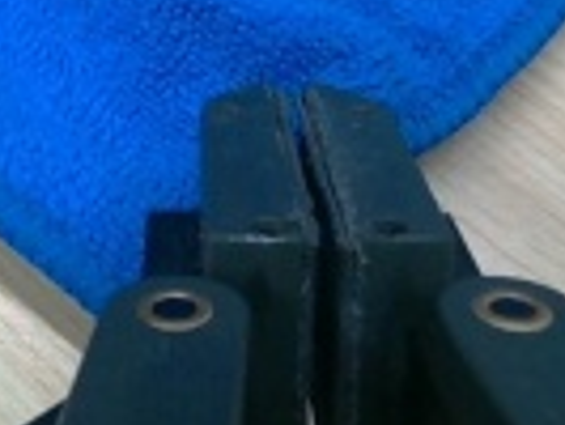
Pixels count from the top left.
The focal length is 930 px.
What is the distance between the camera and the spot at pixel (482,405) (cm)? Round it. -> Somewhere near 6 cm.
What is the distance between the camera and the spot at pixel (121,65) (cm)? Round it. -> Somewhere near 10 cm.
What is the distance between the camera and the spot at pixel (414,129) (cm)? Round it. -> Somewhere near 11 cm.
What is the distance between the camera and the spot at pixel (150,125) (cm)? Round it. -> Somewhere near 10 cm.
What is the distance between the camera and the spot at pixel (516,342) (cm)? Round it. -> Somewhere near 7 cm.
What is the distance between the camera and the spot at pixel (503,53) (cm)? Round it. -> Somewhere near 12 cm.
